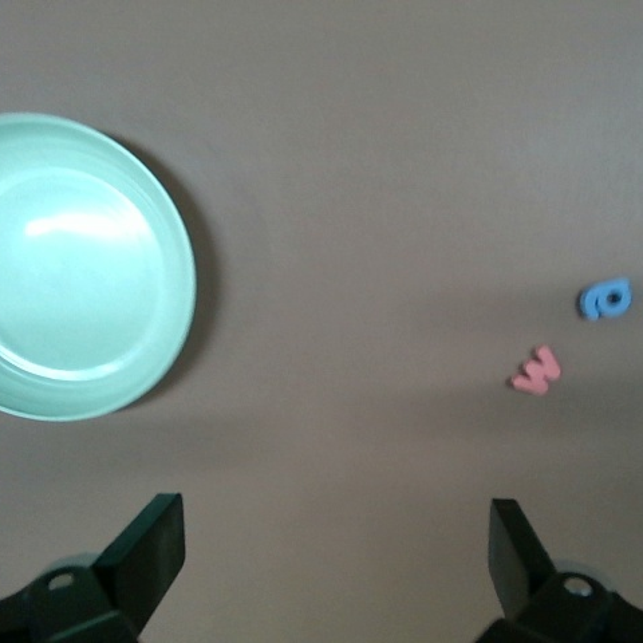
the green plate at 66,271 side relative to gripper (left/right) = left
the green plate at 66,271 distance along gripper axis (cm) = 20
